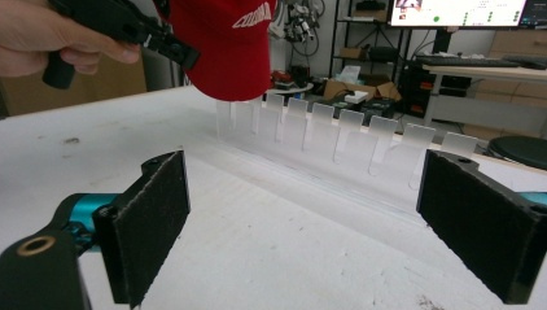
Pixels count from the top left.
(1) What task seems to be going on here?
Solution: A red item with white lettering seems to be getting placed on or taken off a clear slotted rack.
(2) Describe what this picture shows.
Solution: A wrist-style camera view between two black gripper pads shows a white table with a clear slotted rack, a red object with white lettering, a hand at the upper left, and a cluttered workspace with shelves and a monitor behind.
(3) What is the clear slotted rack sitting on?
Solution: A white tabletop
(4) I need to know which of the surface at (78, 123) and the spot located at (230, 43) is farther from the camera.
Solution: the surface at (78, 123)
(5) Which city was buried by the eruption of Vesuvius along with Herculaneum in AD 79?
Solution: Pompeii was buried along with Herculaneum.
